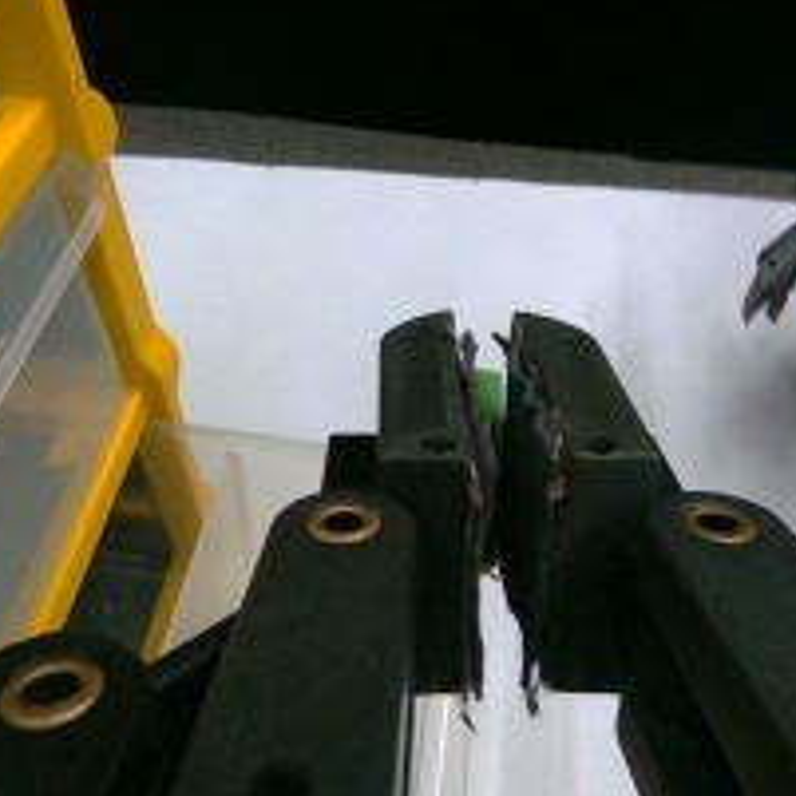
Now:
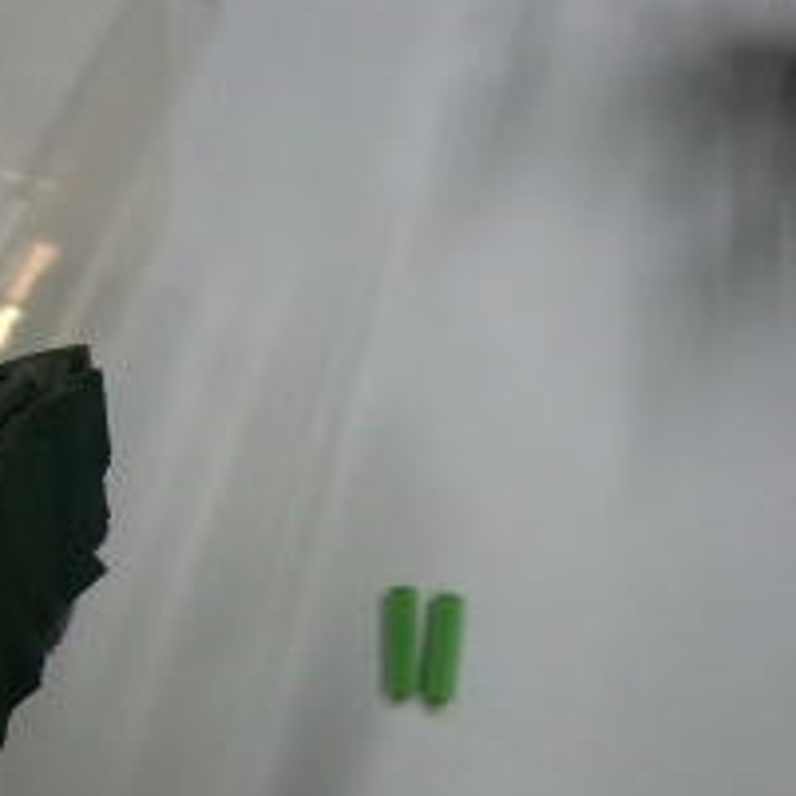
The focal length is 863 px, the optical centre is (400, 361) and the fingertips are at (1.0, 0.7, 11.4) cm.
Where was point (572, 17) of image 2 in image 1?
[662, 362]
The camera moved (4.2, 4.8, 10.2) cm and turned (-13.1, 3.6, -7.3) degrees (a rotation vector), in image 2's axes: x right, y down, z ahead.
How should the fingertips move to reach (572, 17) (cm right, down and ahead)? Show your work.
Same point in image 1: (662, 362)
Lens distortion: small
Without the rotation = (662, 362) rotated by (13.1, -3.6, 7.3) degrees = (619, 194)
Parallax in y = 194 − 17 = 177 px
Pixels from centre = 194 − 361 = -167 px
Depth = (focal length × move down − pixels from centre × move ahead) ÷ parallax = (863 × 4.8 − (-167) × 10.2) ÷ 177 = (4142.4 − (-1703.4)) ÷ 177 = 5845.8 ÷ 177 = 33.0 cm
Right of the camera = (x − centre x) × depth ÷ focal length = (572 − 400) × 33.0 ÷ 863 = 6.6 cm
Down from the camera = (y − centre y) × depth ÷ focal length = (17 − 361) × 33.0 ÷ 863 = -13.2 cm
Offset = (right, down, depth) − fingertips = (6.6, -13.2, 33.0) − (1.0, 0.7, 11.4) = (5.6, -13.9, 21.6) cm
If I closed now, would that point be between the fingertips? no
